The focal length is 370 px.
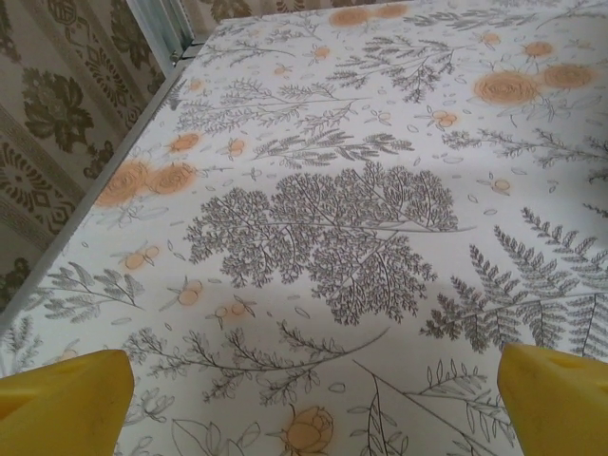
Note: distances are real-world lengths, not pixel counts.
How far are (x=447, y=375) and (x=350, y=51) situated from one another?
0.28m

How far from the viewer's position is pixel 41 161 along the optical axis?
30.3cm

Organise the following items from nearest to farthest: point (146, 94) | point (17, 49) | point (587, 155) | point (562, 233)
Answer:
1. point (562, 233)
2. point (587, 155)
3. point (17, 49)
4. point (146, 94)

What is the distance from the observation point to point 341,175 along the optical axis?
233 mm

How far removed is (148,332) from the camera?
0.19 m

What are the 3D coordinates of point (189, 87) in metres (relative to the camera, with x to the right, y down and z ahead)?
(-0.107, -0.128, 0.334)

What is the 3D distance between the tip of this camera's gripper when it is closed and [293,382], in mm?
75

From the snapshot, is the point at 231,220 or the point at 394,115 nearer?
the point at 231,220

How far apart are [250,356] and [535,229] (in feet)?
0.51

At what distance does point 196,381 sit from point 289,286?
6.2 cm

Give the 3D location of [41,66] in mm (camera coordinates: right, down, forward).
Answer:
(-218, -132, 300)

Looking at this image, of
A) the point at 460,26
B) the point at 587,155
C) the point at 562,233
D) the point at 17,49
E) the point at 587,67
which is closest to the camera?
the point at 562,233

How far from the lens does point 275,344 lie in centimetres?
17.3

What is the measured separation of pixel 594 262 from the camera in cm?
17.0

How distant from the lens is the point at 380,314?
173 millimetres

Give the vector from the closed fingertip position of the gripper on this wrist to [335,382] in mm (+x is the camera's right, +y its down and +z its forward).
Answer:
(10, 32, 64)

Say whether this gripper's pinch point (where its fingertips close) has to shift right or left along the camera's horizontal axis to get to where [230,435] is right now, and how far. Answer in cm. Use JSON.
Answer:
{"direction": "left", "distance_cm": 3.4}

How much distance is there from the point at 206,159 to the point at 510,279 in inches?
8.12

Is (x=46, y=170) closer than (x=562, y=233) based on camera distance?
No

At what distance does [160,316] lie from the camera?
19.3 centimetres

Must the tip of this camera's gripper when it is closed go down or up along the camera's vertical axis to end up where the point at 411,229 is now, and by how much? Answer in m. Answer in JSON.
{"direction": "up", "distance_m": 0.034}

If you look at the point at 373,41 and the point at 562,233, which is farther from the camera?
the point at 373,41

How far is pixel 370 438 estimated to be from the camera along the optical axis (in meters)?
0.14

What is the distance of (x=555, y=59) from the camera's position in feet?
0.87

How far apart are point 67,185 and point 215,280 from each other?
8.54 inches

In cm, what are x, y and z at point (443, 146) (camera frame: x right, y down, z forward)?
(8.6, -5.2, 23.3)

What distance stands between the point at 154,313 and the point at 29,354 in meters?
0.07
